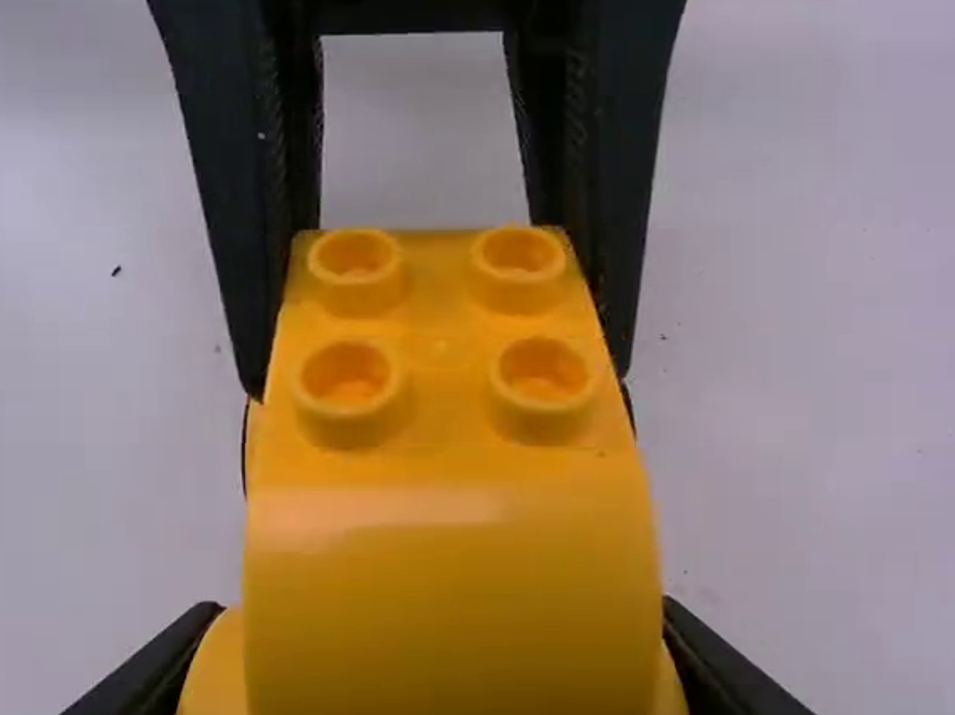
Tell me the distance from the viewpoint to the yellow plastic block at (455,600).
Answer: 53mm
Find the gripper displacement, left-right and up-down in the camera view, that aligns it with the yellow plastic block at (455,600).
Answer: 1mm to the right / 35mm up
